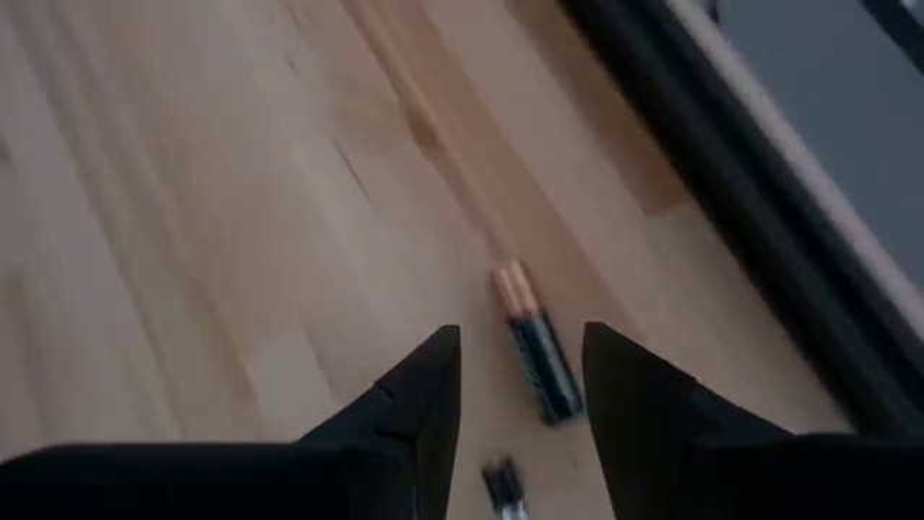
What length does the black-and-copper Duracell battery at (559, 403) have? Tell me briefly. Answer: That's around 50 millimeters.
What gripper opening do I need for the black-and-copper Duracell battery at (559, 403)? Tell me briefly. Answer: Just about 12 millimeters.
